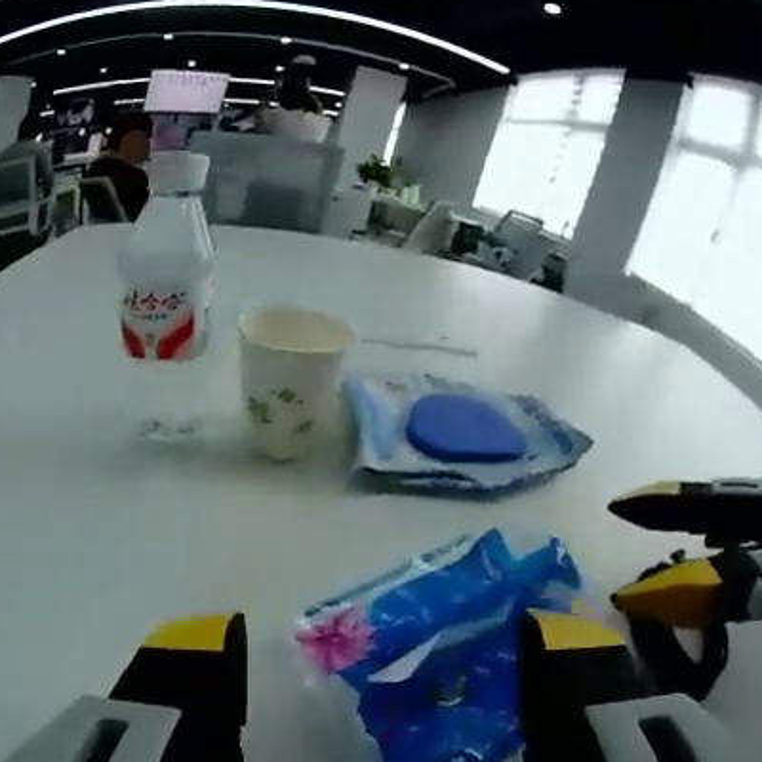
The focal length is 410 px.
[request] Which is horizontally closer to the image's right edge, the white paper cup or the blue disc?
[reply] The blue disc
[request] Is this statement false or true: the white paper cup is not to the right of the blue disc?
[reply] True
